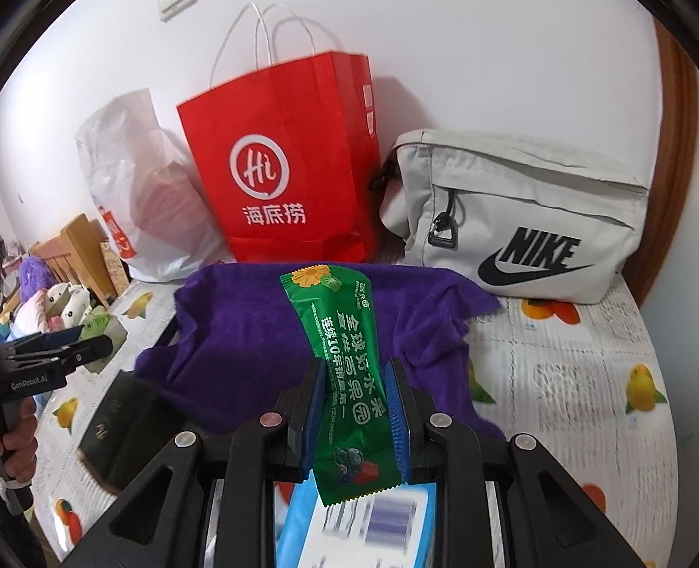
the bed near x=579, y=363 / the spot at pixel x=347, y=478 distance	27.6 centimeters
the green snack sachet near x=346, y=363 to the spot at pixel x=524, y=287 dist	25.7 centimeters
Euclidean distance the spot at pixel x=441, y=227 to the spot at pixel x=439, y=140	9.5 centimeters
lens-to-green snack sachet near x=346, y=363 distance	11.7 centimeters
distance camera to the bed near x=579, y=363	21.8 centimeters
